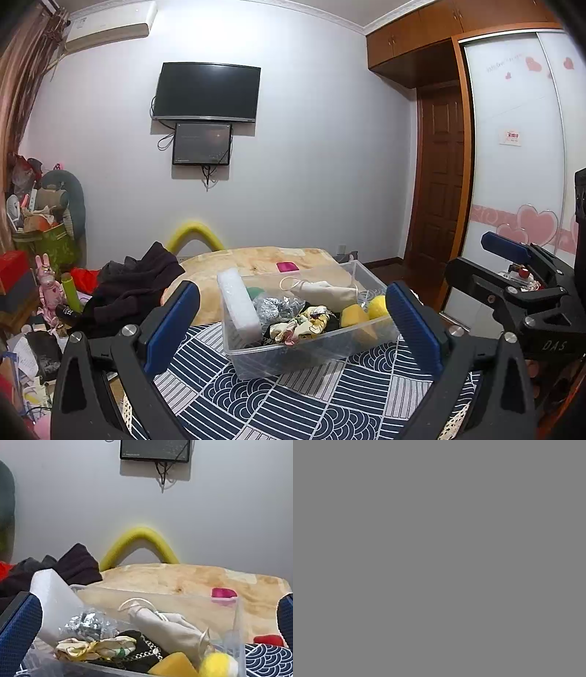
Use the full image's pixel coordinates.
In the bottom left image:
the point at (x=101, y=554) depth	1788 mm
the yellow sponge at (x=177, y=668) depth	276 mm
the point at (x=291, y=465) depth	1420 mm
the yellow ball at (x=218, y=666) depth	257 mm
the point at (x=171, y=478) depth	1567 mm
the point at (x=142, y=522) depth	1679 mm
